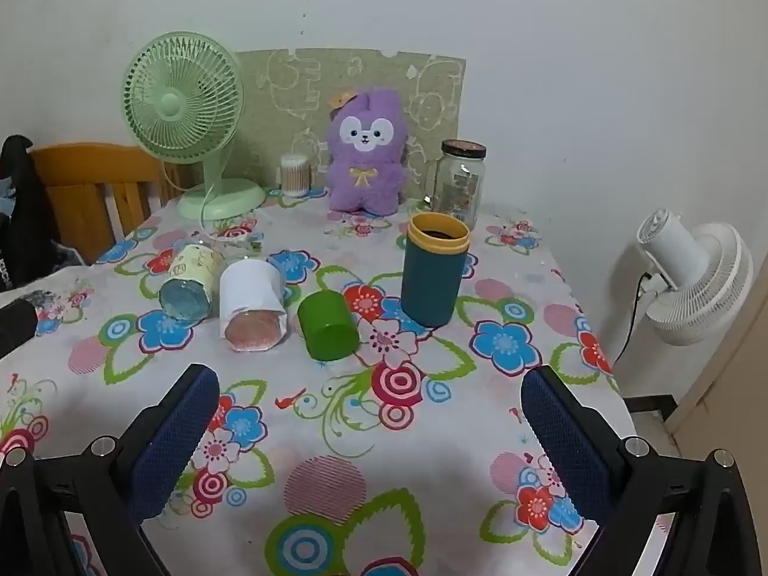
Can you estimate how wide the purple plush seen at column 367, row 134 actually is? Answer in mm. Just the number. 124
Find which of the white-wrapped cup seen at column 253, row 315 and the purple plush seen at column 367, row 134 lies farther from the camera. purple plush
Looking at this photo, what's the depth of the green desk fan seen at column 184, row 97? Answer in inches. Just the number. 17.3
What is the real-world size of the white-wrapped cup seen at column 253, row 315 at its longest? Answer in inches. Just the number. 3.6
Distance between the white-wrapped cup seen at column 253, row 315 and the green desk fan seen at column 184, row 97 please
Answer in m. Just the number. 0.355
